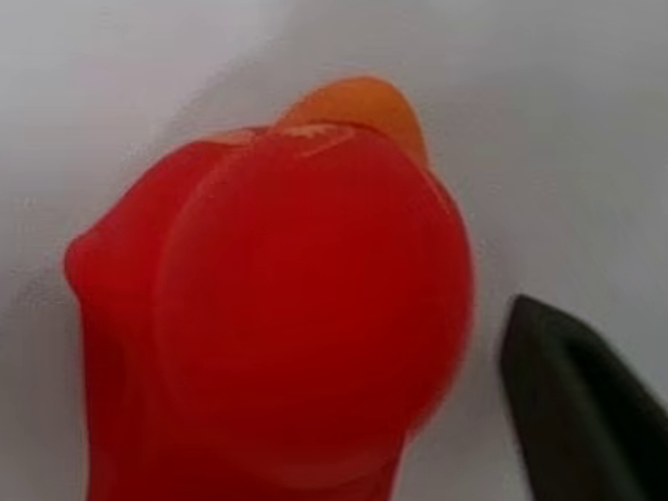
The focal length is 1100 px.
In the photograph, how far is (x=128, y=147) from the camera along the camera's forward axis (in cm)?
14.2

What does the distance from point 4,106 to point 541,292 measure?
73mm

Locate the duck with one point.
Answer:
[263, 357]

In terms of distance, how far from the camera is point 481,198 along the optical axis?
15.0 cm

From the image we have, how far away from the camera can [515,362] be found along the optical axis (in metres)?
0.137

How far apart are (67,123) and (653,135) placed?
0.247ft

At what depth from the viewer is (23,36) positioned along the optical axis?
141 millimetres

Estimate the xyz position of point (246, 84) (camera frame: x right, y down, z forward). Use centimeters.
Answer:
(-1.2, -2.1, 14.5)

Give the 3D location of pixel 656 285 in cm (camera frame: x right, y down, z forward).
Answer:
(4.0, 0.5, 15.3)

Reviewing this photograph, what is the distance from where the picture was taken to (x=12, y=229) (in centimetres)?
13.8

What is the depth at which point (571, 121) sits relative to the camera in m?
0.152

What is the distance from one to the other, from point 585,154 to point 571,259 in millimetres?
14

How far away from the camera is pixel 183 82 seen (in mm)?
144

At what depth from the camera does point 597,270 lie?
151 millimetres
